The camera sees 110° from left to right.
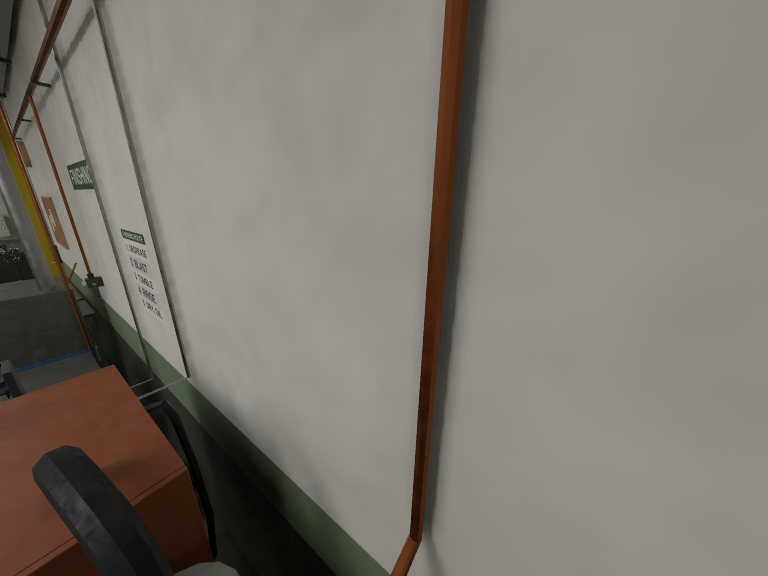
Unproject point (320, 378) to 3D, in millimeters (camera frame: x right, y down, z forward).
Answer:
(-165, 236, 703)

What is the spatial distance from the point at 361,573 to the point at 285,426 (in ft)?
1.640

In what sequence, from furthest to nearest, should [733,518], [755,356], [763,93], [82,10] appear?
[82,10] → [733,518] → [755,356] → [763,93]

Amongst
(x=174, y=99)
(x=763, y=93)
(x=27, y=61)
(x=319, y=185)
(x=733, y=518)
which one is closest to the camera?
(x=763, y=93)

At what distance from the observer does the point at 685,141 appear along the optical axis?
24.7 cm

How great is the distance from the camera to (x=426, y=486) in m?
0.521

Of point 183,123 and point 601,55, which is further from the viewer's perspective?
point 183,123

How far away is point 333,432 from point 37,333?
3.219 metres

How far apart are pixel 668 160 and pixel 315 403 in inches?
31.71

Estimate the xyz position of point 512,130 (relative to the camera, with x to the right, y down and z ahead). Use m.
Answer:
(0.154, -0.189, 0.323)

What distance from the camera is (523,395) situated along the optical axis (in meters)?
0.395

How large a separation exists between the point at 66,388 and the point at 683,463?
1786 mm

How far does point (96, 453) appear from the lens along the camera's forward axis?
805mm

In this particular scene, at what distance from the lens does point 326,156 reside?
0.505 metres

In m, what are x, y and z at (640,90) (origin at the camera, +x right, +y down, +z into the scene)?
(0.243, -0.187, 0.255)

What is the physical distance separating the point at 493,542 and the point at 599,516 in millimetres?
218

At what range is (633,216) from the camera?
0.279 m

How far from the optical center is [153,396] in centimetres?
229.9

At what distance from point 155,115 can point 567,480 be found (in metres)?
1.431

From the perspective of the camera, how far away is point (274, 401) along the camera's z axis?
0.902m

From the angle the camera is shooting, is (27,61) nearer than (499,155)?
No

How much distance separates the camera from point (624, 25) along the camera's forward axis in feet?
0.825

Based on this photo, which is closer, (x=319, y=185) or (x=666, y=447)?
(x=666, y=447)
